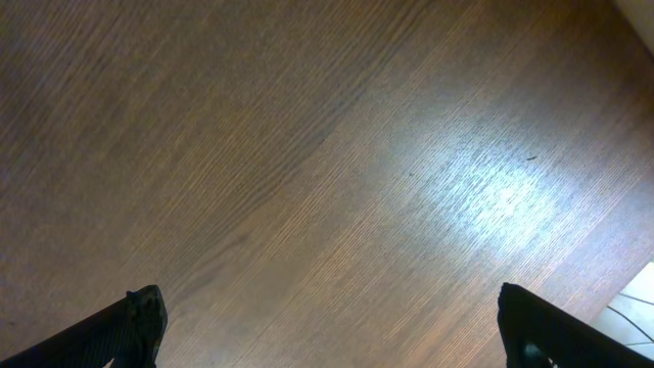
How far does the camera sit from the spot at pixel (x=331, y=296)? roughly 12.8 inches
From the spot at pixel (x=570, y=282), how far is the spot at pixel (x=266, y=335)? roughly 13.1 inches
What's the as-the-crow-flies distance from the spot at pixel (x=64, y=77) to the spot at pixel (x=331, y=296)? roughly 11.5 inches
